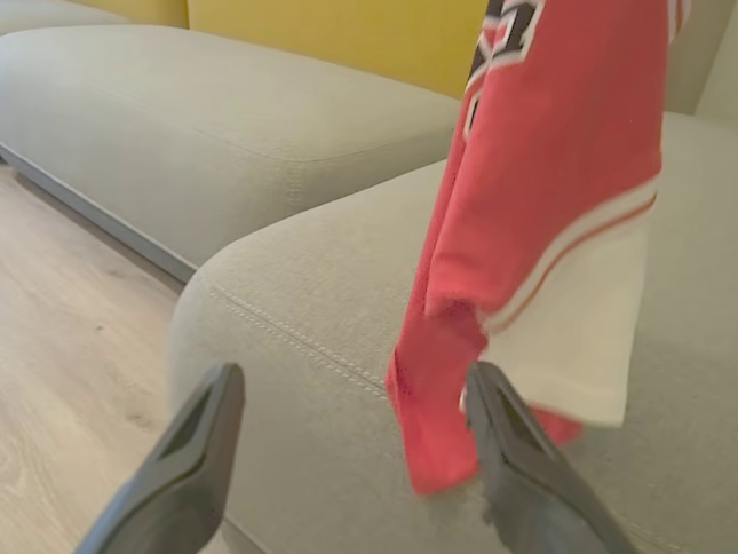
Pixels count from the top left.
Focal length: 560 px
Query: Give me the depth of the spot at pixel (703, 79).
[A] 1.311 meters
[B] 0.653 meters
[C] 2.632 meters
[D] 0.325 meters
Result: [A]
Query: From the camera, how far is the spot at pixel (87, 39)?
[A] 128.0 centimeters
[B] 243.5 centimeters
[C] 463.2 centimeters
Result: [A]
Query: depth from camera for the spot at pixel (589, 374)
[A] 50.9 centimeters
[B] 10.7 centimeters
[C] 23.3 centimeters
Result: [C]
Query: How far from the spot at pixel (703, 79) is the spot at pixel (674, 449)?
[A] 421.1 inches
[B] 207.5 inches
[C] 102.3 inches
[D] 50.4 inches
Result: [D]
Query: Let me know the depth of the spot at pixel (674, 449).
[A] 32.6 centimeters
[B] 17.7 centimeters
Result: [A]
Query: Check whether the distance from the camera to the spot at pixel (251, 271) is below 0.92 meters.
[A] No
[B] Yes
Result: [B]
